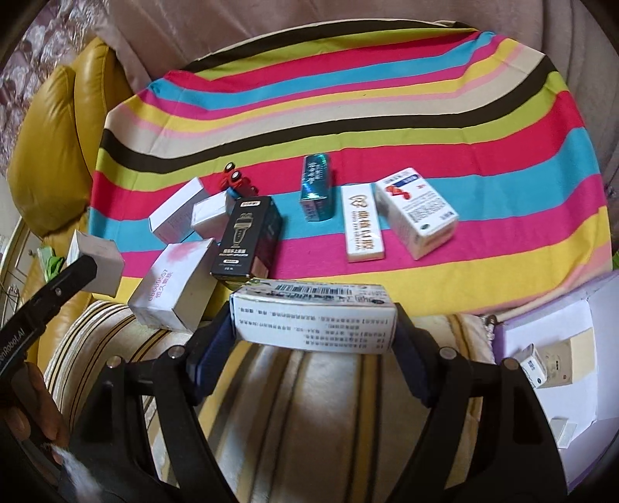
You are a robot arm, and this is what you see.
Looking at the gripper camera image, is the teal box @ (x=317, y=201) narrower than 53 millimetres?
Yes
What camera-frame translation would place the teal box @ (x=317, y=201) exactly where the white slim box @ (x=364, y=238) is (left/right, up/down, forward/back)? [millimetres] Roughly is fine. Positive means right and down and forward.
[+39, +33, -17]
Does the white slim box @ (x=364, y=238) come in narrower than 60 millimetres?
Yes
